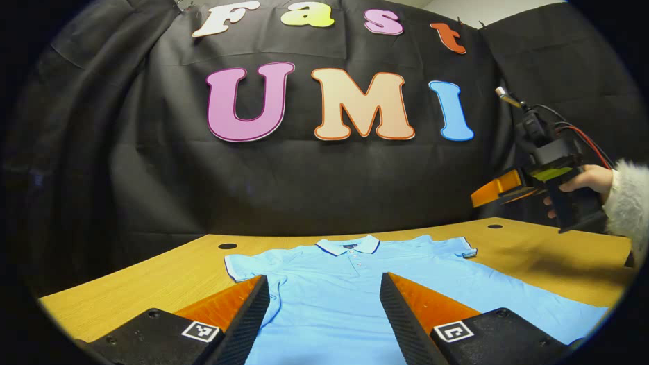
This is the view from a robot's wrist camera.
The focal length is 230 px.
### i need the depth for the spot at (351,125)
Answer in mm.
674 millimetres

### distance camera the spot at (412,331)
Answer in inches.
2.7 inches

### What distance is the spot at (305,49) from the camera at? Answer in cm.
67.0 centimetres

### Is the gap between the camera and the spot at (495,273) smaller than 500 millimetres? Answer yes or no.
yes

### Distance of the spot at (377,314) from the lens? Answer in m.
0.209 metres

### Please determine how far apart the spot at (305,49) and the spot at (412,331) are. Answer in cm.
87.0 centimetres

